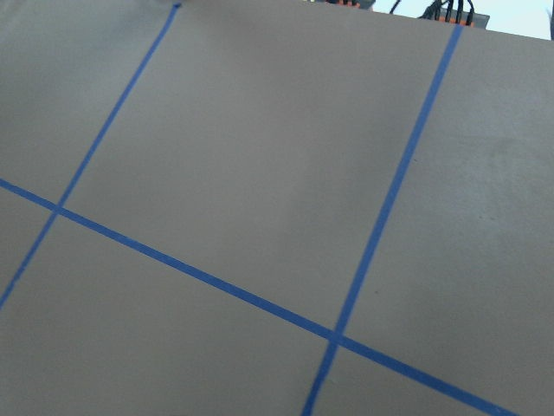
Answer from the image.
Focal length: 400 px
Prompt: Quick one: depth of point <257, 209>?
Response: About 46.3 cm from the camera.

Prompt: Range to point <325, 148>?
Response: Looks like 47.1 cm.

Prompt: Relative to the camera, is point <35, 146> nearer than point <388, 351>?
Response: no

